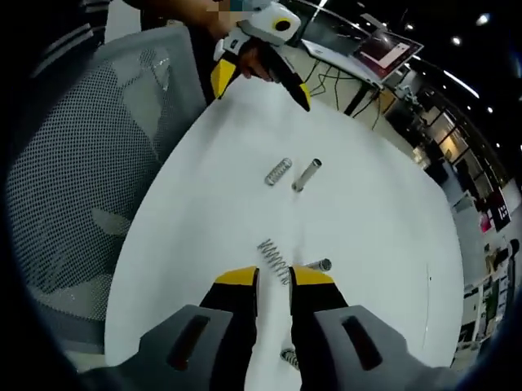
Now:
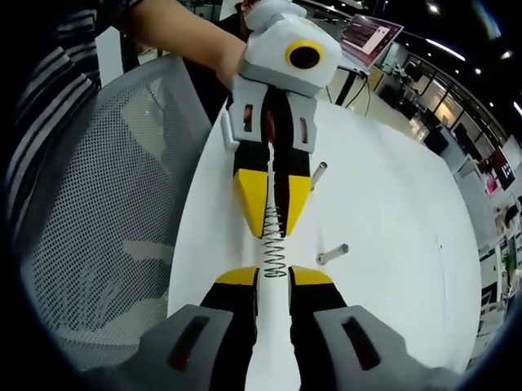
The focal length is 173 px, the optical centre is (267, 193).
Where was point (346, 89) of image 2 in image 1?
[355, 102]
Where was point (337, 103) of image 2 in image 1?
[345, 112]
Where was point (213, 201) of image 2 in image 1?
[189, 183]
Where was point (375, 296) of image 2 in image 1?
hidden
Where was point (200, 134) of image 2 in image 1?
[194, 114]
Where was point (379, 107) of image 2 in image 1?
[386, 129]
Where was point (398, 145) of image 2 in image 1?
[400, 165]
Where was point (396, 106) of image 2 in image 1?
[403, 132]
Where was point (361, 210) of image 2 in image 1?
[351, 223]
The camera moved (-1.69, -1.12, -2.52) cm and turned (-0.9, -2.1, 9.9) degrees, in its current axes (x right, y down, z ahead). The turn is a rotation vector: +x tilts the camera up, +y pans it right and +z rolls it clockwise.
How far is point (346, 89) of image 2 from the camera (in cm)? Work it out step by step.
Same point in image 1: (355, 102)
Lens distortion: too large to triangulate
Depth ≈ 64.8 cm
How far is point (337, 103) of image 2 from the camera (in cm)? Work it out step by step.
Same point in image 1: (345, 112)
Lens distortion: too large to triangulate
Depth ≈ 72.0 cm
